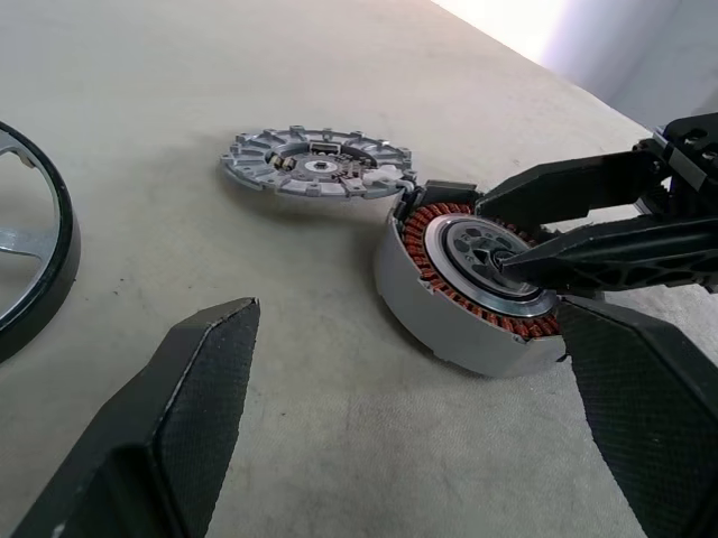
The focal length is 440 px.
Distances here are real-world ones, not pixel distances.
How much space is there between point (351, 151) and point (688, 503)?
0.195 meters

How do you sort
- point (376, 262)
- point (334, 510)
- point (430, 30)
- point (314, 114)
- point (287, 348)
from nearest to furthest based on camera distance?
point (334, 510) < point (287, 348) < point (376, 262) < point (314, 114) < point (430, 30)

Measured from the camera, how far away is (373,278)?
0.589 feet

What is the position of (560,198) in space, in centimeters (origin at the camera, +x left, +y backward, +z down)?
(-8.5, -18.6, -3.1)

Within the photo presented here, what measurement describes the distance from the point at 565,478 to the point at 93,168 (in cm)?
20.2

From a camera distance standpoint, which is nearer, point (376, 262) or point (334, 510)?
point (334, 510)

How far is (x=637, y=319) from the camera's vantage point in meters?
0.078

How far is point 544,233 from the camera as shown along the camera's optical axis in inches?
7.71

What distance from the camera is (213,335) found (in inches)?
3.01

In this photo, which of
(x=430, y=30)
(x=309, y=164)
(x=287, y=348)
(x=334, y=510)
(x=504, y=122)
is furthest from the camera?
(x=430, y=30)

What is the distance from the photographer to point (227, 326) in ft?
0.271

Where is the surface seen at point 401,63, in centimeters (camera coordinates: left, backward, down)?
(-3.8, -39.1, -18.4)

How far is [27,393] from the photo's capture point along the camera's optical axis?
0.355ft

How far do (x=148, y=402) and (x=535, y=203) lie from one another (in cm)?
16.9

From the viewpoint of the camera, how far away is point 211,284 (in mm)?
151

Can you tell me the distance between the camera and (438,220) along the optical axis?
18.4cm

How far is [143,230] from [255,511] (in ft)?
0.339

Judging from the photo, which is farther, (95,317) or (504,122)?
(504,122)

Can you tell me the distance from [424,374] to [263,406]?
56 millimetres

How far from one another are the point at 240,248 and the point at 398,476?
97mm

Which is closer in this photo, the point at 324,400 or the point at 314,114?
the point at 324,400

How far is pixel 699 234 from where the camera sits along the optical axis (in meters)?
0.135

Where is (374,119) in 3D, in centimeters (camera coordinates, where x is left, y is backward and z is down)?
(-1.1, -29.0, -9.9)
